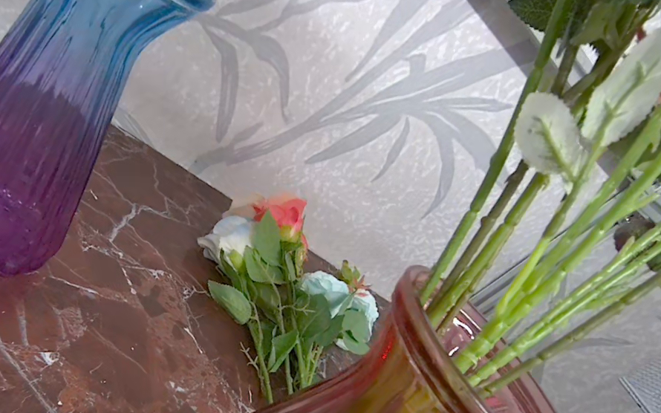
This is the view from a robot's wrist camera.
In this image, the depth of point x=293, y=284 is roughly 59 centimeters.
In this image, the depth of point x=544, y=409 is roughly 25 centimeters.
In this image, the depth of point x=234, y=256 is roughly 54 centimeters.
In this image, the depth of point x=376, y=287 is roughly 97 centimeters.
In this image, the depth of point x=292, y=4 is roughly 65 centimeters.
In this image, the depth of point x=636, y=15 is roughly 19 centimeters.
